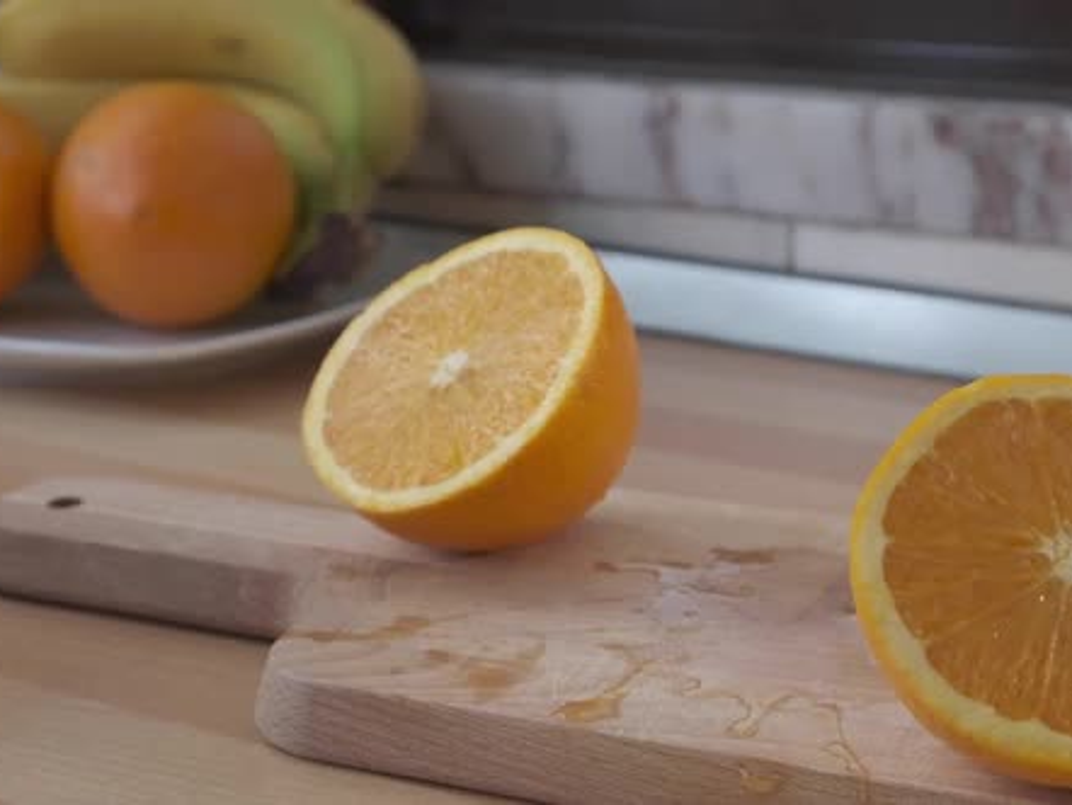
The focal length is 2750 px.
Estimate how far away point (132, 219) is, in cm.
81.1
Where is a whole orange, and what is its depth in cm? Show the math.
Pixel: (173, 204)
Opposite edges: (141, 83), (202, 323)
Size in the image = √((202 - 141)² + (323 - 83)²) = 248 px
True size ≈ 7.4 cm
Distance from the camera = focal length · true size / size in the image = 2750 · 7.4 / 248 = 82.1 cm
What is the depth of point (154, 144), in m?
0.811
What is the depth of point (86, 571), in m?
0.680
